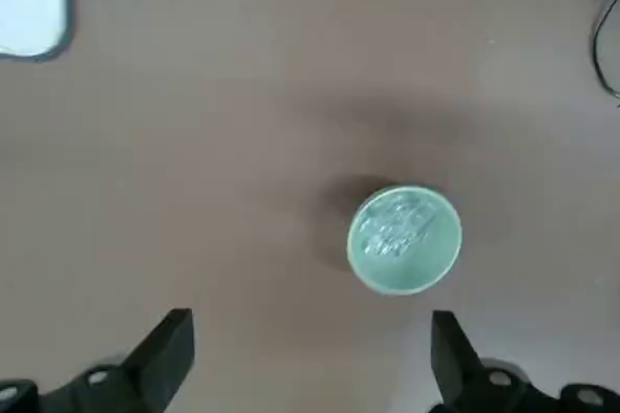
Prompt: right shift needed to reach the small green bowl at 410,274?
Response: Yes.

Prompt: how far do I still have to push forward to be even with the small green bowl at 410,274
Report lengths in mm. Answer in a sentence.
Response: The small green bowl at 410,274 lies ahead of the gripper tips, along the gripper axis, by 281 millimeters.

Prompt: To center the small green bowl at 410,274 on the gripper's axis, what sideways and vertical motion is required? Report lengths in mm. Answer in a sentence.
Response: It's 84 millimeters right and 83 millimeters down in the gripper's frame.

